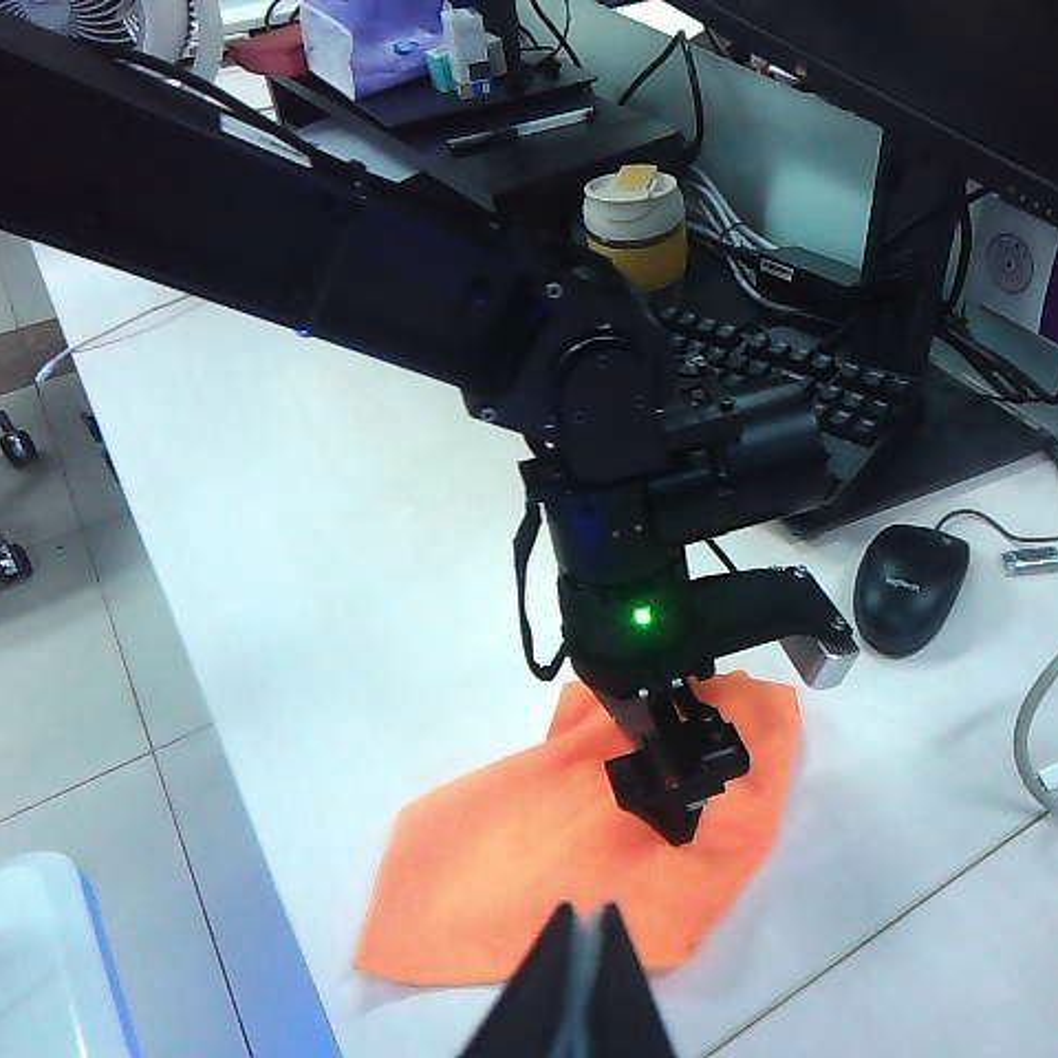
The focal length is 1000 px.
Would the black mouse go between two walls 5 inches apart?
Yes.
